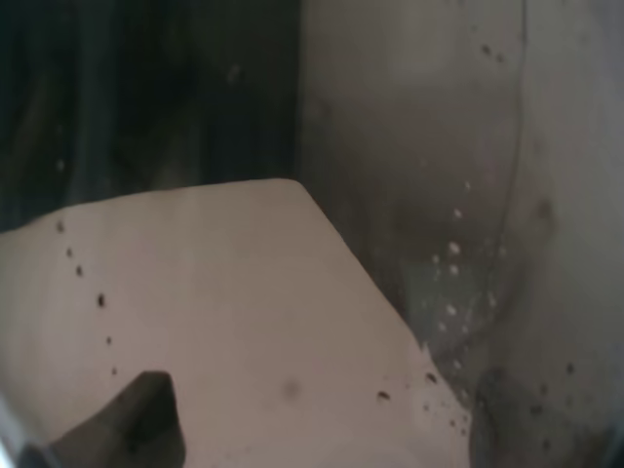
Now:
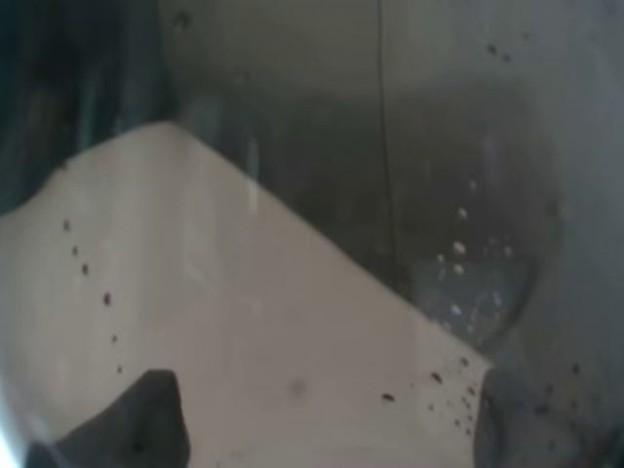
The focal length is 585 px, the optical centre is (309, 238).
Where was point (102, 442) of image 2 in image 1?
on the gripper
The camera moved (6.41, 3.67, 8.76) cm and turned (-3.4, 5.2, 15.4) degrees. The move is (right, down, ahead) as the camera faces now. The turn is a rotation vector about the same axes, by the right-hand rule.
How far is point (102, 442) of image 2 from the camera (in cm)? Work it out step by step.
Match in image 1: it moves with the camera, so can't triangulate
Depth ~ 10.9 cm
